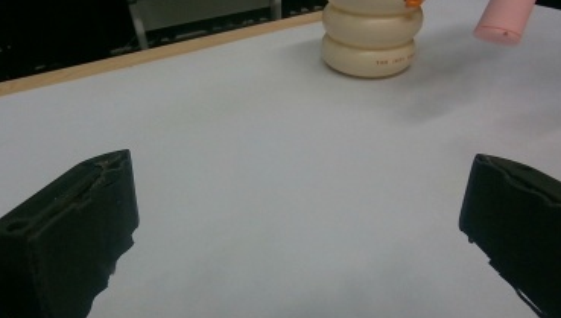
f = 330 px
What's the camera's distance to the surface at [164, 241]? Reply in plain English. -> I'd estimate 20.0 cm.
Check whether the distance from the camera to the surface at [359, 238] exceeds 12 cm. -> Yes
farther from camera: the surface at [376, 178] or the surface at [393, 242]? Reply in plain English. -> The more distant is the surface at [376, 178].
